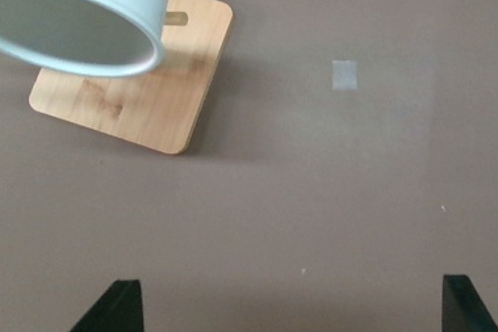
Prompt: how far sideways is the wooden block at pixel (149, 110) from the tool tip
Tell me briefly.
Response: Close to 16.3 cm left.

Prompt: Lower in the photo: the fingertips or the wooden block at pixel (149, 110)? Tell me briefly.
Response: The fingertips are lower in the photo.

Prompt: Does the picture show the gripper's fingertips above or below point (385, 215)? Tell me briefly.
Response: The gripper's fingertips appear below point (385, 215) in the picture.

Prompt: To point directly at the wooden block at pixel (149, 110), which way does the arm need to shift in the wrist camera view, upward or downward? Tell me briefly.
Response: Looks like up.

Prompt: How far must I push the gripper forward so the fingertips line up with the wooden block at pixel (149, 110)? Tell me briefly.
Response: It's 33.2 cm.

